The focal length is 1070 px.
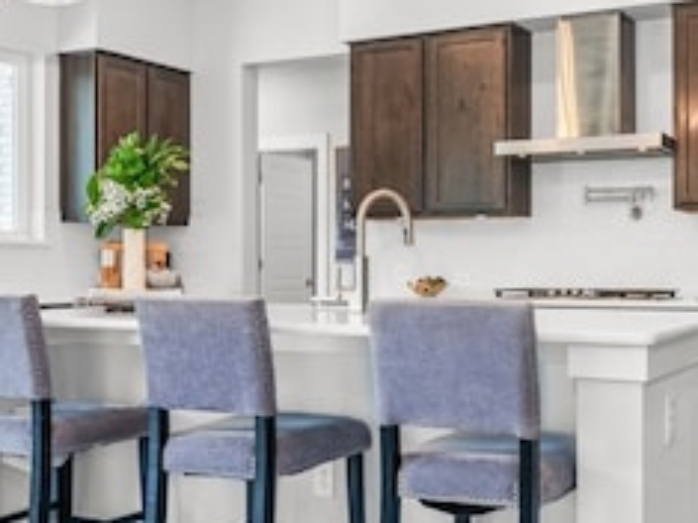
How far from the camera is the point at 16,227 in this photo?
678cm

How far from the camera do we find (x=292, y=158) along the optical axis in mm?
8315

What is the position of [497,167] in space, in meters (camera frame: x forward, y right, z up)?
(5.83, 0.83, 0.51)

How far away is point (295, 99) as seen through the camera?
8.26m

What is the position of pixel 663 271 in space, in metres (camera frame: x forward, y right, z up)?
(5.60, 1.71, -0.06)

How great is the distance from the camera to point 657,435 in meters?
2.68

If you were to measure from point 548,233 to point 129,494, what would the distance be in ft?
9.78

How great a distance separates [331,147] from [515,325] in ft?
18.6

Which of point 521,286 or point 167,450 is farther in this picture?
point 521,286

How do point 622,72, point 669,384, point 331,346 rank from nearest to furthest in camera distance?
1. point 669,384
2. point 331,346
3. point 622,72

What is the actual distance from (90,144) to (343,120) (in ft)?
6.64

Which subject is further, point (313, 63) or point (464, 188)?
point (313, 63)

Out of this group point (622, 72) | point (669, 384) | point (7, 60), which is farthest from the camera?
point (7, 60)

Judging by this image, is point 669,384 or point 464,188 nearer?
point 669,384

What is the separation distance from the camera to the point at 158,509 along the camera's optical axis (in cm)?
313

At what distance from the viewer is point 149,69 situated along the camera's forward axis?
720cm

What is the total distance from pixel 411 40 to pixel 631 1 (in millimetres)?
1330

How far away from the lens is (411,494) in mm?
2636

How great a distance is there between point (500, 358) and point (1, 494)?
2220 mm

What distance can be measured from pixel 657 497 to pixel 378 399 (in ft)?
2.53

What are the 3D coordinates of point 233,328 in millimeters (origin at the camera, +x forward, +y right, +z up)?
(2945, -301, -180)

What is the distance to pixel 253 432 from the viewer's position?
9.83 ft

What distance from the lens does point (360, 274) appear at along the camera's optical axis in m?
3.83
